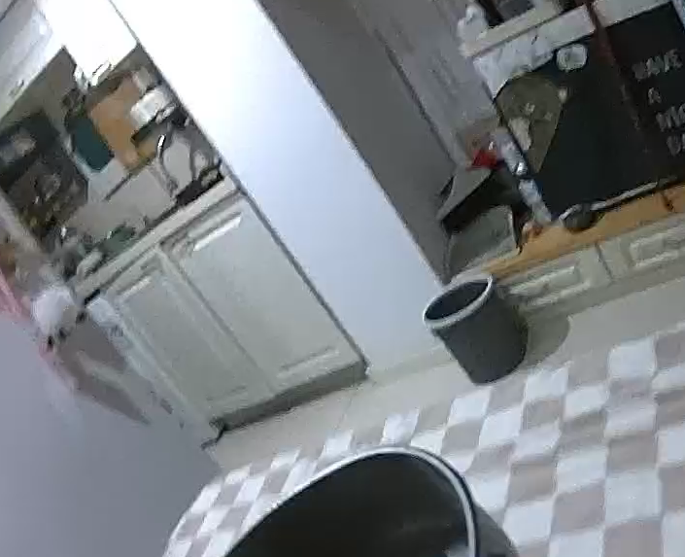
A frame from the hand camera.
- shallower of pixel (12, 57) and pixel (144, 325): Pixel (12, 57).
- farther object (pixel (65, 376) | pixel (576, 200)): Pixel (576, 200).
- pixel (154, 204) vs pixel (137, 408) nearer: Pixel (137, 408).
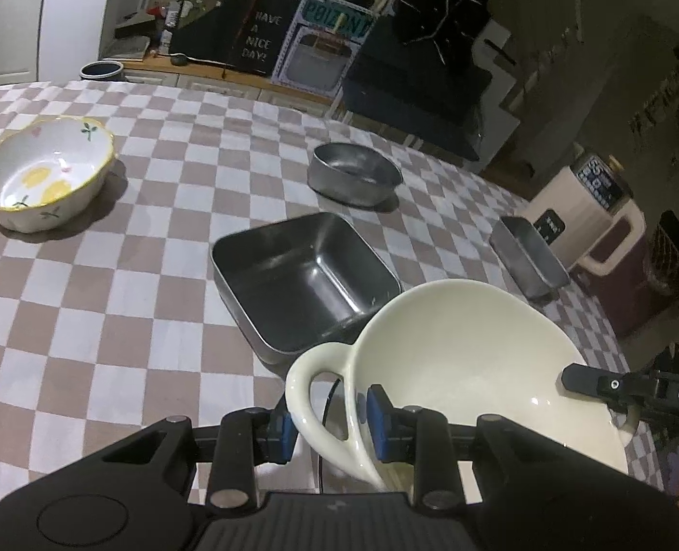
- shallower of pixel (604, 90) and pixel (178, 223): Pixel (178, 223).
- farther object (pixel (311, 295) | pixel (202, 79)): Pixel (202, 79).
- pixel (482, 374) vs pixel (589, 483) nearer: Pixel (589, 483).
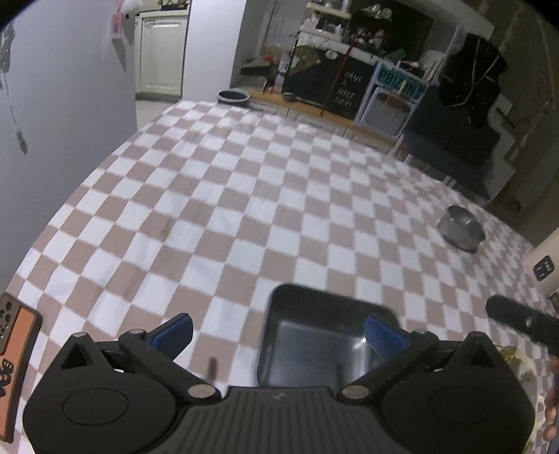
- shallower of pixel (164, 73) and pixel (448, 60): Pixel (448, 60).
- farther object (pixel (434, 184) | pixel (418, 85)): Pixel (418, 85).
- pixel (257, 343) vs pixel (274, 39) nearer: Pixel (257, 343).
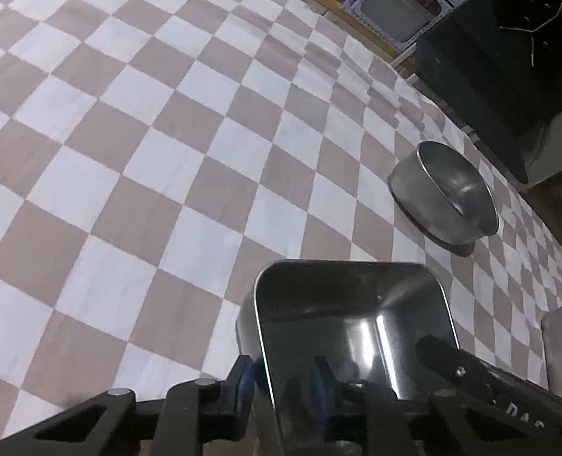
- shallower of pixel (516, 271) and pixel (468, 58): Pixel (516, 271).
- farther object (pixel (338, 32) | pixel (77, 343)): Pixel (338, 32).
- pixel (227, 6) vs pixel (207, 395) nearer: Pixel (207, 395).
